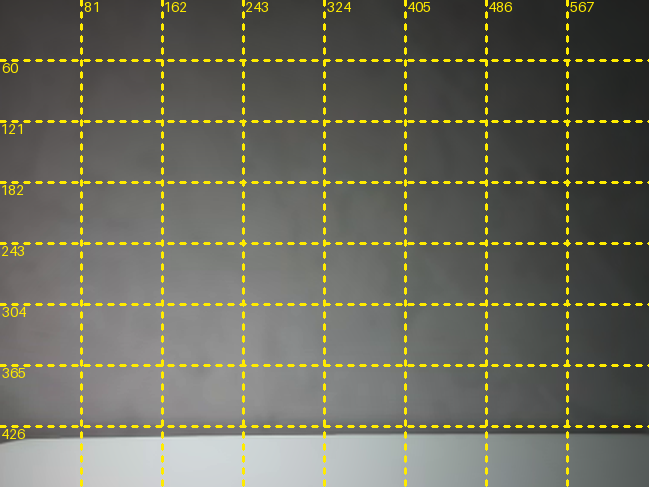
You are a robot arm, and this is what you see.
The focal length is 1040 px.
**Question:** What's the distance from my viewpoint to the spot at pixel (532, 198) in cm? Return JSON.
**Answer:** {"result_cm": 58.2}

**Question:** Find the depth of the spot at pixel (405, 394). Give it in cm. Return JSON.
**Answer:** {"result_cm": 63.0}

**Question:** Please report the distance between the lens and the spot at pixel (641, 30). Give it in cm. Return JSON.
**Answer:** {"result_cm": 55.0}

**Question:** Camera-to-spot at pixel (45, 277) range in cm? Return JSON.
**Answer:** {"result_cm": 59.1}

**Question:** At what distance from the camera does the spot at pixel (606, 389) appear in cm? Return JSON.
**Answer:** {"result_cm": 63.4}

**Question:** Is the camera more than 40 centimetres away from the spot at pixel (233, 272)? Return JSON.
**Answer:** {"result": true}

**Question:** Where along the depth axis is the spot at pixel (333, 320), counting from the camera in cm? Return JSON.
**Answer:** {"result_cm": 60.8}

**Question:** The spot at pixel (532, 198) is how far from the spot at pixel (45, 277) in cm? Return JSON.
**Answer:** {"result_cm": 27.8}

